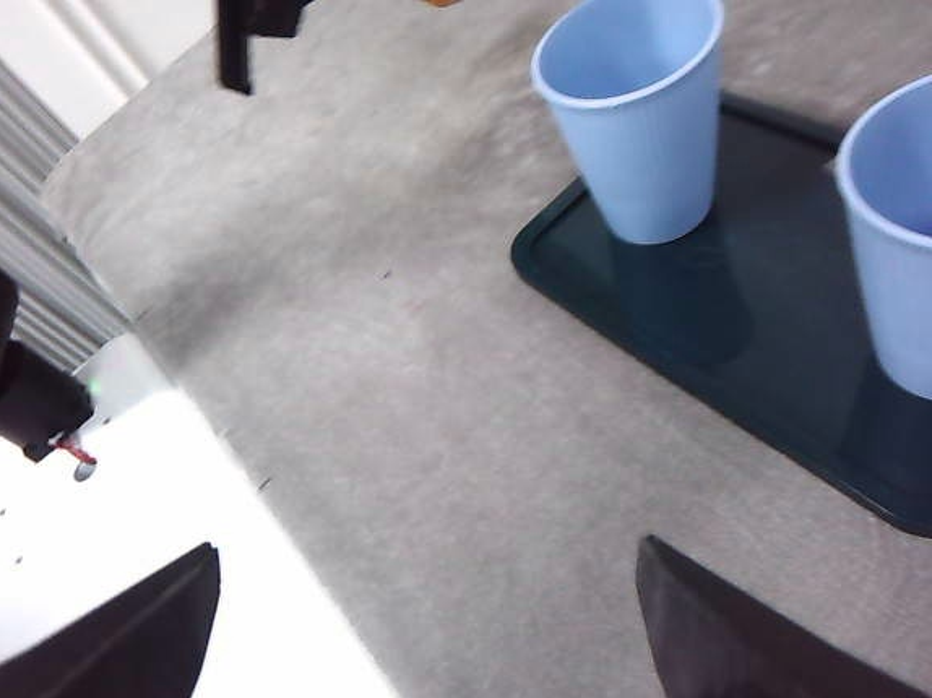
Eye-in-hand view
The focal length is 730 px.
| claw tip to the cups at (632, 106) distance (centimetres) | 25.3 |
